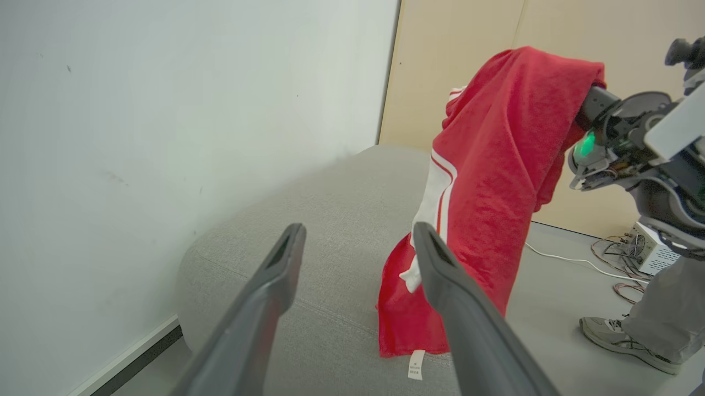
Input: the small box at x=650, y=252 or the seat at x=330, y=220 nearer to camera
A. the small box B. the seat
Output: B
Input: Okay, how far behind point x=118, y=157 does point x=173, y=148 sit?
A. 3.4 inches B. 2.1 inches C. 5.7 inches D. 9.6 inches
Output: A
Input: Is point x=317, y=319 less than 20 inches from the camera?
A. Yes B. No
Output: A
Input: Need the farther of point x=330, y=304 and point x=524, y=312 from the camera.
A. point x=524, y=312 B. point x=330, y=304
Output: A
Input: If you stretched a string from point x=173, y=148 straight to the seat at x=330, y=220, how long would it be?
A. 7.1 inches B. 13.6 inches
Output: B
